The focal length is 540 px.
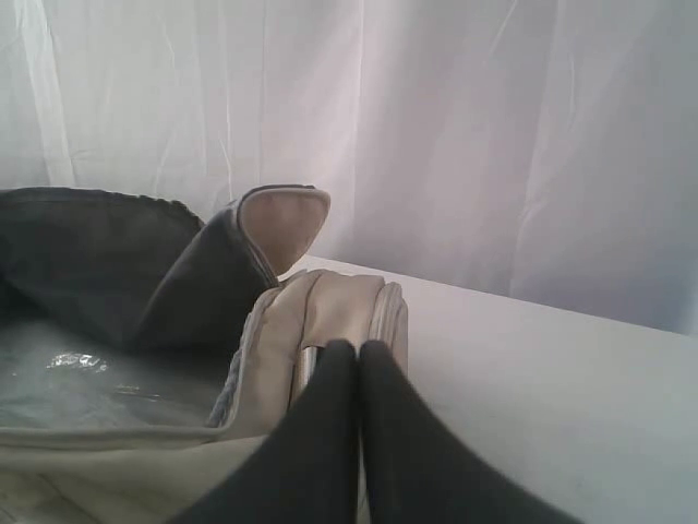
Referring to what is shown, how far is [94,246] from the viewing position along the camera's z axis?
514 millimetres

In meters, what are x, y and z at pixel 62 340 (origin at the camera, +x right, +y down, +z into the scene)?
(-0.267, 0.092, 0.506)

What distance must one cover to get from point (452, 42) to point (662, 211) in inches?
14.00

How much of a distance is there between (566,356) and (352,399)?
61.7 cm

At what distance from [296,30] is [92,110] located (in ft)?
1.329

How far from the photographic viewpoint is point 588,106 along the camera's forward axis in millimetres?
690

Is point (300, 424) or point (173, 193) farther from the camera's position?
point (173, 193)

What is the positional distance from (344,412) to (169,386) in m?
0.414

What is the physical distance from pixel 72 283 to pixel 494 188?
0.544 meters

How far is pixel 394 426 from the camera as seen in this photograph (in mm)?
82

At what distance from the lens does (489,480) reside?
0.067 meters

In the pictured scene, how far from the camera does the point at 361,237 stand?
33.65 inches

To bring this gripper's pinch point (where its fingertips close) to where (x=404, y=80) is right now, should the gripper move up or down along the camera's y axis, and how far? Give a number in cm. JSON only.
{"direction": "up", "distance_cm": 25.3}

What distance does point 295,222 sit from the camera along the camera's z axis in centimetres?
44.7

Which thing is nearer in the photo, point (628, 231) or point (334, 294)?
point (334, 294)

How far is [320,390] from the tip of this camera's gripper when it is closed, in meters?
0.029

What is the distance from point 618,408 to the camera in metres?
0.557

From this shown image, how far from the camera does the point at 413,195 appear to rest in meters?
0.802

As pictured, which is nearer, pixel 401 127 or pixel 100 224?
pixel 100 224

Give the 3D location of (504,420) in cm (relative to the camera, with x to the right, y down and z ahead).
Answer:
(15.1, 17.4, 52.5)

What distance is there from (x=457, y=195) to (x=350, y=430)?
0.719 metres

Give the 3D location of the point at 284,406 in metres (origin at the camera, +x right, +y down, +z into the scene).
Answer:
(-0.036, 0.091, 0.296)

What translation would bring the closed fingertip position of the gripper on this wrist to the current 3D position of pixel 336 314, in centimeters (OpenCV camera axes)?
(-1.0, 1.5, 23.1)

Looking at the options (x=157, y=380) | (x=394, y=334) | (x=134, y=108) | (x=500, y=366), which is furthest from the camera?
(x=134, y=108)

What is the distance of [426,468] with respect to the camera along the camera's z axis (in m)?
0.070

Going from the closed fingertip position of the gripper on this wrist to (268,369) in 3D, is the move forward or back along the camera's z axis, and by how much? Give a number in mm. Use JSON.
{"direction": "forward", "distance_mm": 191}

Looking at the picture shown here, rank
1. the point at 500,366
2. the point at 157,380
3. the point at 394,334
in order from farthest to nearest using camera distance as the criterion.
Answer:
the point at 500,366 > the point at 157,380 > the point at 394,334
